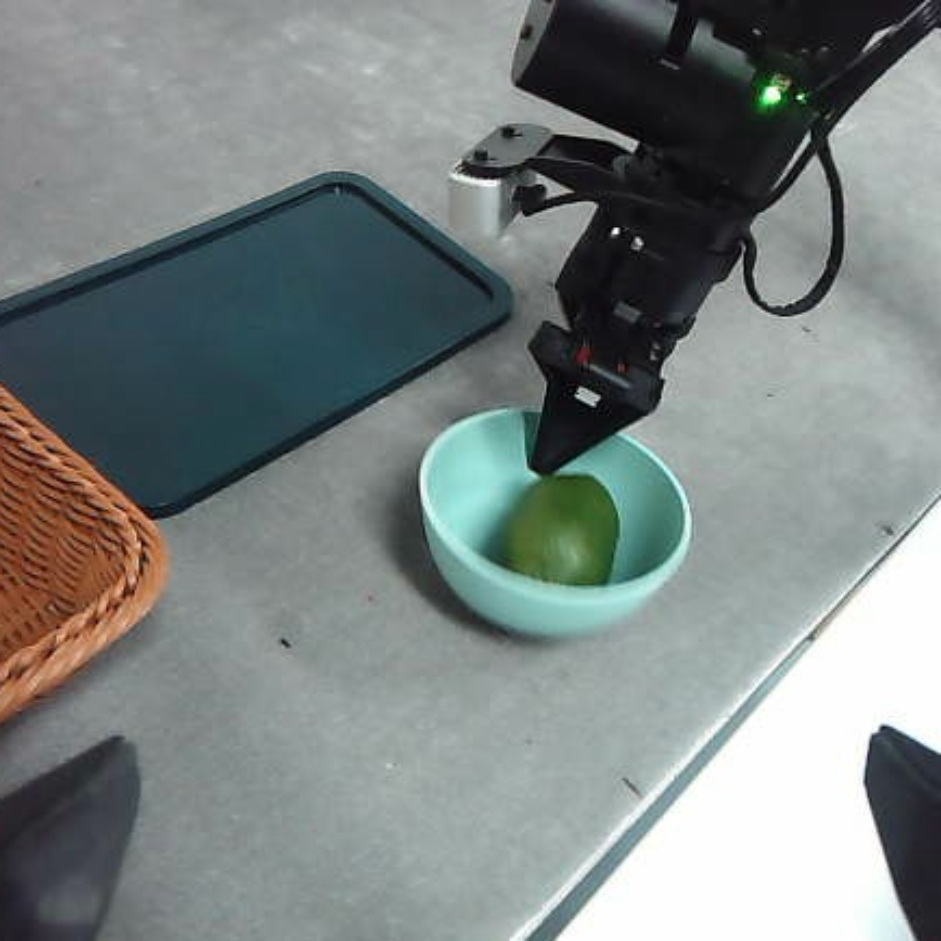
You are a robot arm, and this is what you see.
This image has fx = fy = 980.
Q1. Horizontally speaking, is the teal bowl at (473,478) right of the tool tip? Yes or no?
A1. No.

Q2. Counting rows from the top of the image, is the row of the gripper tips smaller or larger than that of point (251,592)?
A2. Larger.

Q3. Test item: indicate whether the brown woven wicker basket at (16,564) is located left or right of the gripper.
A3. left

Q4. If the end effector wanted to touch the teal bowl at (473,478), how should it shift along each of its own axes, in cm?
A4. left by 1.7, down by 7.1 and forward by 33.3

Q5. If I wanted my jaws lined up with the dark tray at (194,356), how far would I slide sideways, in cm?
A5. left by 16.4

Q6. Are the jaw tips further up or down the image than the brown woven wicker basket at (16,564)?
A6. Down.

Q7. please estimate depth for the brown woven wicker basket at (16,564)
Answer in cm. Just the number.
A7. 40.9

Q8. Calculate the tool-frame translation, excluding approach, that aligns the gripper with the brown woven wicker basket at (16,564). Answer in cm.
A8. left by 20.4 and down by 8.9

